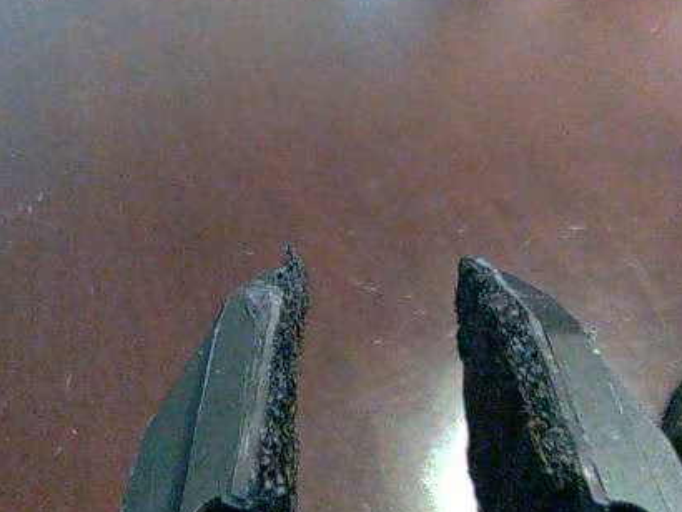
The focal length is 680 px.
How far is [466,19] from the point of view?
0.33m

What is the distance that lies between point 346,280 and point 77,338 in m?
0.08

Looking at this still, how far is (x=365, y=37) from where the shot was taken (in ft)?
0.99

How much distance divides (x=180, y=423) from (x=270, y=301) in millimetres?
21

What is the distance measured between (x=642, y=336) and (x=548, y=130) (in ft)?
0.33

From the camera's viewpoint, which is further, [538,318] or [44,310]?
[44,310]

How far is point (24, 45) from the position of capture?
0.897 ft

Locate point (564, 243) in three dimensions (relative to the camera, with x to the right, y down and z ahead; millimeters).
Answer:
(76, -5, 228)

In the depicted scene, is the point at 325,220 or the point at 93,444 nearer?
the point at 93,444

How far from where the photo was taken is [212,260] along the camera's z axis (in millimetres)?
206

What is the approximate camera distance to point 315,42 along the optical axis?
297 millimetres

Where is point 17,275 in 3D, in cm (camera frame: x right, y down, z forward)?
(-9.6, 0.6, 19.5)

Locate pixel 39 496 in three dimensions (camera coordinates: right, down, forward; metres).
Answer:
(-0.069, 0.055, 0.154)

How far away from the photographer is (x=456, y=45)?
30.7 cm

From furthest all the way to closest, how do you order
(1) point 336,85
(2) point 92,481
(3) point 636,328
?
(1) point 336,85 → (3) point 636,328 → (2) point 92,481

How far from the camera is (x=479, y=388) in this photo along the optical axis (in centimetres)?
9.3

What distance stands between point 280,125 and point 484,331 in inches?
6.97

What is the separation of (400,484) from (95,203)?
0.13m

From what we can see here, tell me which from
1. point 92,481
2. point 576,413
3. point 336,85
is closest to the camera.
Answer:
point 576,413

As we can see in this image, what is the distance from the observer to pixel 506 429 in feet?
0.27

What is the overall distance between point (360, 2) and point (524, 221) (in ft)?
0.51

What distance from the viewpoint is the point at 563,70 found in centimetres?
30.3

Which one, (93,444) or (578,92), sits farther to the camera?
(578,92)
